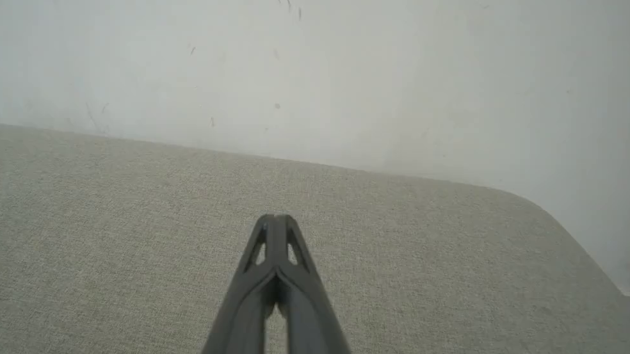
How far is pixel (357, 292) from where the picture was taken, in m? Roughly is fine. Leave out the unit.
0.28
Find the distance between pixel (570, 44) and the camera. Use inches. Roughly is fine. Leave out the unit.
20
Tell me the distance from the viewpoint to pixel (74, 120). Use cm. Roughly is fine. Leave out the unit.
61
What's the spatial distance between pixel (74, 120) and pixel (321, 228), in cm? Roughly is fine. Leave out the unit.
61
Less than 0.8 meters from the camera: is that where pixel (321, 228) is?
Yep.
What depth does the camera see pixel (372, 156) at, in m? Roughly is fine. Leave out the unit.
0.62
